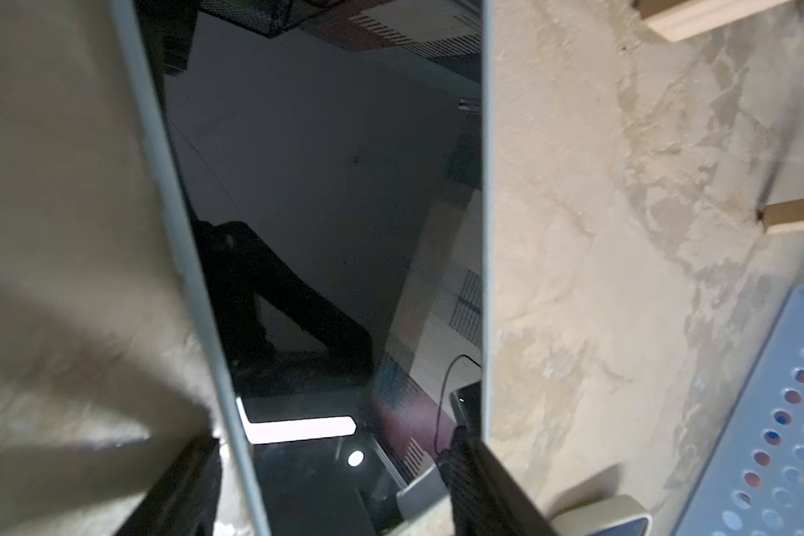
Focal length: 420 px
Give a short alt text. A shiny dark panel reflecting a room, on a beige marbled surface.
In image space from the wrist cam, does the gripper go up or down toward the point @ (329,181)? Shift up.
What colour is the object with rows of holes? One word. Blue
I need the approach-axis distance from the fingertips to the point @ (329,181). 1.8 cm in the pointing direction.
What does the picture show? A glossy black panel with pale blue-grey edges lies on a beige marbled surface between dark gripper fingers, reflecting the room, with wooden pieces and a blue perforated object to the right.
